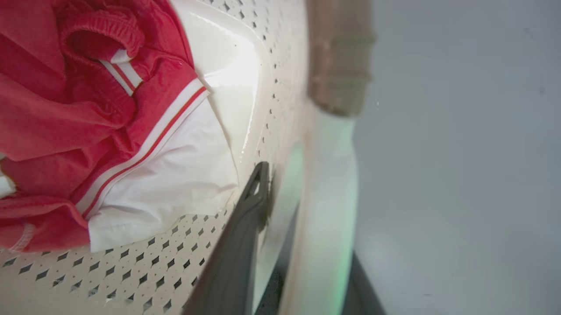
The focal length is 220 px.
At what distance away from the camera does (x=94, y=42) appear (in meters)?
0.162
